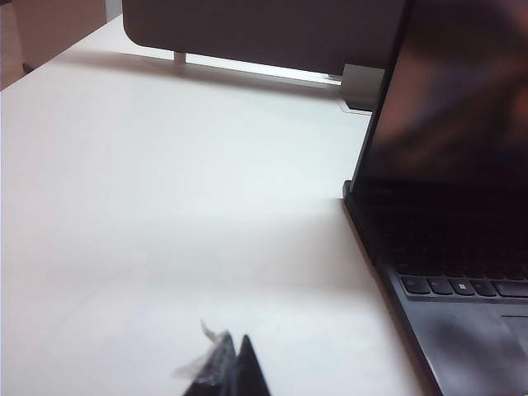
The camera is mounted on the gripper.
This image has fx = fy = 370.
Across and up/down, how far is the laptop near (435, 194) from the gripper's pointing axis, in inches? Right: 7.1 in, then down: 4.3 in.
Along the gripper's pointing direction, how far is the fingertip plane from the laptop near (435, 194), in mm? Around 289 mm.
